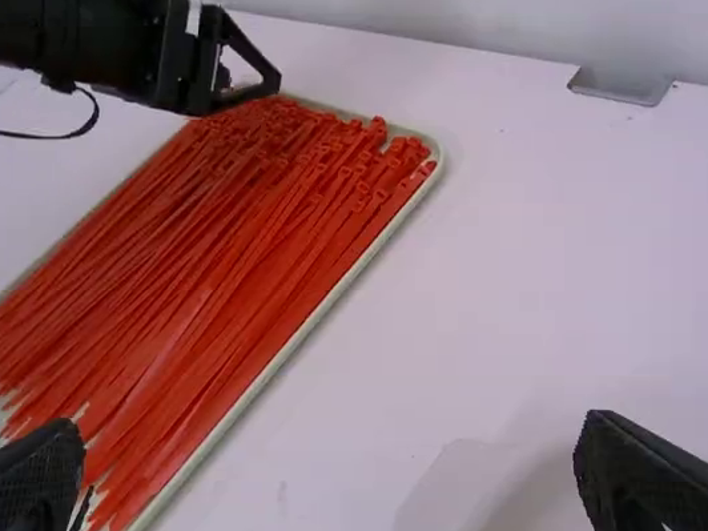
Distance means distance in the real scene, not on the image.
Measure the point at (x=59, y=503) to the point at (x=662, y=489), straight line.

Roughly 9.3 cm.

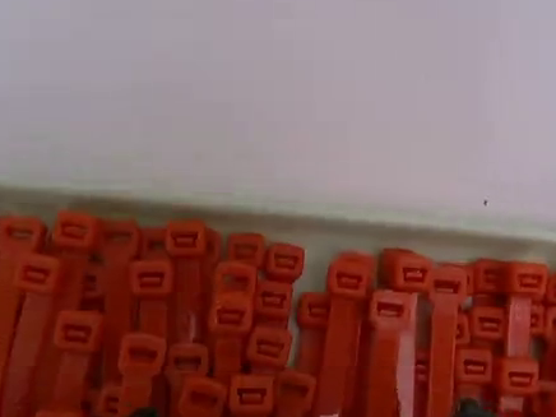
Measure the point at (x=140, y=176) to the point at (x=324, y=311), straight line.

Roughly 5.8 cm.

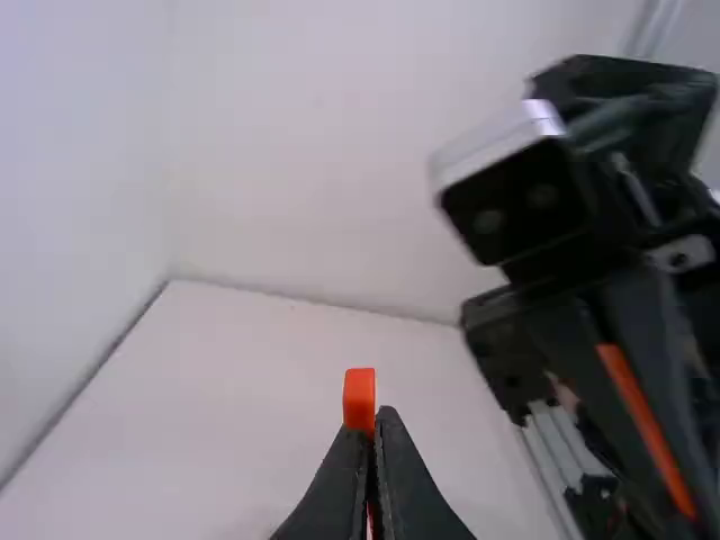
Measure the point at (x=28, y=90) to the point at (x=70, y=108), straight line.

Roughly 7.2 cm.

